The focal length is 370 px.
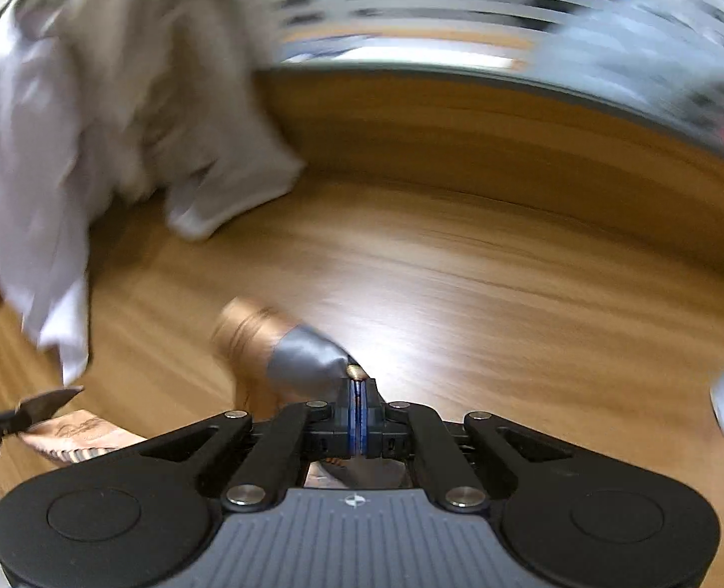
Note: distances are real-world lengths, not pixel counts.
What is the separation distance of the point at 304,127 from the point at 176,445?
1.196 feet

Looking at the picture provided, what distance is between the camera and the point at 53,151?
286 mm

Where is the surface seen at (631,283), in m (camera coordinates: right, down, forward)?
(0.238, -0.009, 0.262)

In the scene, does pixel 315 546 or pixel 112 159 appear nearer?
pixel 315 546

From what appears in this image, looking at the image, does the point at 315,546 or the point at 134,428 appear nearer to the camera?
the point at 315,546

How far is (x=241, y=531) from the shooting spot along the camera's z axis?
4.5cm

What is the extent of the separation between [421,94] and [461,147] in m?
0.064

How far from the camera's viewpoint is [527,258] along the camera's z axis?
0.301 metres

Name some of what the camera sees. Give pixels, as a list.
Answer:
- scarf (296, 357)

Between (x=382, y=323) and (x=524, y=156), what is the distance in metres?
0.196

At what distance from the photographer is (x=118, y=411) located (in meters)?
0.300

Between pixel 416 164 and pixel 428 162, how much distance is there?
0.048ft

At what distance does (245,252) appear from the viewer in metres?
0.377

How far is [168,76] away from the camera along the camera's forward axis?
310mm

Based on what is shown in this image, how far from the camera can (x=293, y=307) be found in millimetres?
326

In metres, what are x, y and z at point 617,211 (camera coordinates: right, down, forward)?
(0.240, -0.077, 0.279)

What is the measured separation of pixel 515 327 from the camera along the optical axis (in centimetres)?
27.1
